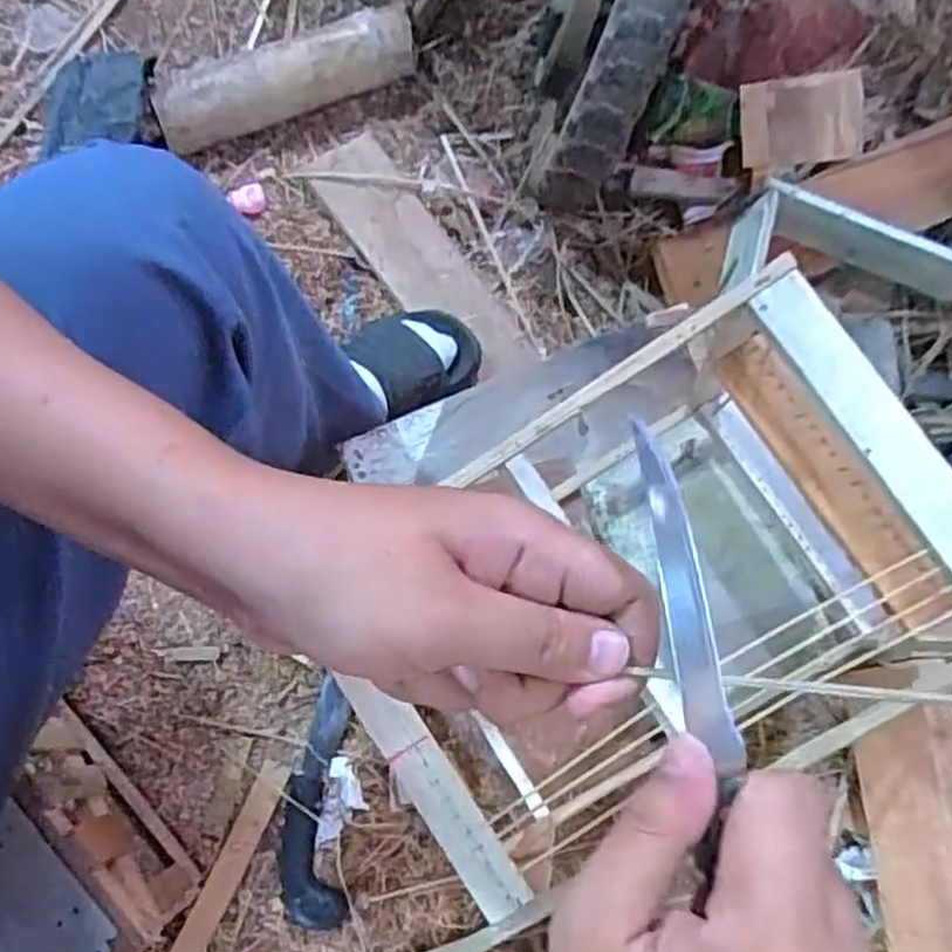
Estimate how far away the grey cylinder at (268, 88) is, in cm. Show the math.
Edge pixels: (158, 121), (411, 34)
Physical size ≈ 32.5 cm
Size in pixels = √((411 - 158)² + (121 - 34)²) = 268 px
Focal length ≈ 820 px
Distance from the camera = focal length · physical size / size in pixels = 820 · 32.5 / 268 = 99.4 cm
